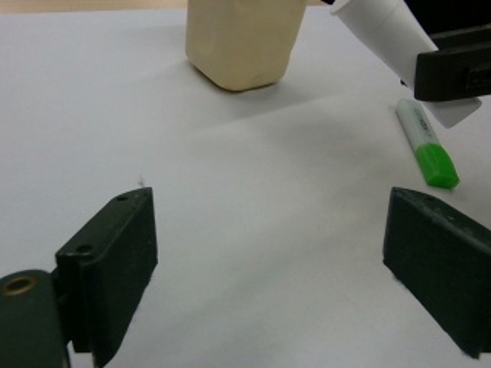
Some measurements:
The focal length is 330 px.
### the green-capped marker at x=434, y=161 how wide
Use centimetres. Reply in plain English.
About 2.2 cm across.

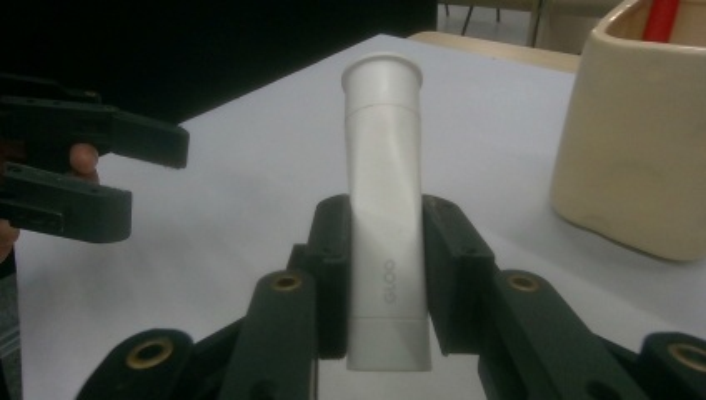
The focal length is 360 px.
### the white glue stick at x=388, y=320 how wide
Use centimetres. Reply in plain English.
About 1.6 cm across.

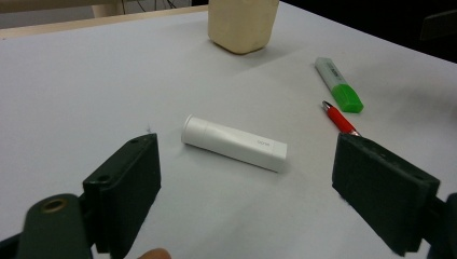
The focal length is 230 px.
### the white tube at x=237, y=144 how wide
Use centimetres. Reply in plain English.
About 2.4 cm across.

